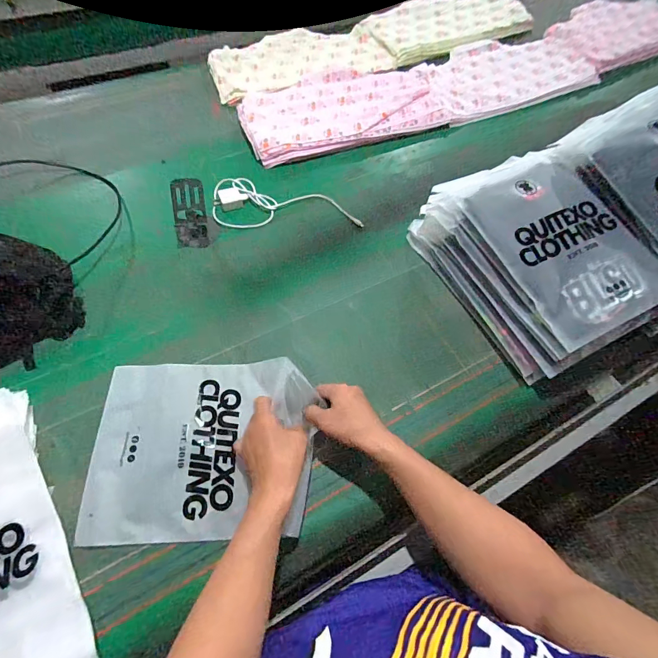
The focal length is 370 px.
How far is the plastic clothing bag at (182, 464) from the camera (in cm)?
53.2
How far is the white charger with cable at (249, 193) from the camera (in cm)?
78.0
